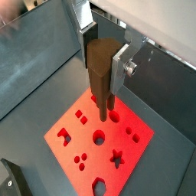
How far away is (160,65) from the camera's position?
12.14 inches

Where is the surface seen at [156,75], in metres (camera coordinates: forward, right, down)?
(0.333, 0.170, -0.047)

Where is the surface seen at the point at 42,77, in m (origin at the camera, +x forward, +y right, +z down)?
(0.507, -0.227, -0.067)

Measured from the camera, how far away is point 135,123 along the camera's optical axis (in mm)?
351

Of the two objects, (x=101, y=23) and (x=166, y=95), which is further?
(x=101, y=23)

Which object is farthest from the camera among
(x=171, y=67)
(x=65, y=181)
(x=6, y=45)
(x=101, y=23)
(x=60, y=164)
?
(x=6, y=45)

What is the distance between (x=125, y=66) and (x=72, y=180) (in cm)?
26.9

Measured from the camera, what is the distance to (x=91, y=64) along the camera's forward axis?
0.413ft

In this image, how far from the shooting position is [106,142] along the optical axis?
1.089 feet

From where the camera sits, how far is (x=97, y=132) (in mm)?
356

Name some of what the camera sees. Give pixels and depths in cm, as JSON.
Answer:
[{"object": "block", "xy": [73, 141], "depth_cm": 33.9}]

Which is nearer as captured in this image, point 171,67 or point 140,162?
point 171,67

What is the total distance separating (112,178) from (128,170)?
1.63 inches

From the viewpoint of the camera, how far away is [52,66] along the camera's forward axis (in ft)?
1.721

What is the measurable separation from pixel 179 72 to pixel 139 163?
214 millimetres

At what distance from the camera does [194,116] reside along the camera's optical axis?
0.313 m

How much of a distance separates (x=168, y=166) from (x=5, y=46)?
0.618 metres

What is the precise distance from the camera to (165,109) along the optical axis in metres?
0.376
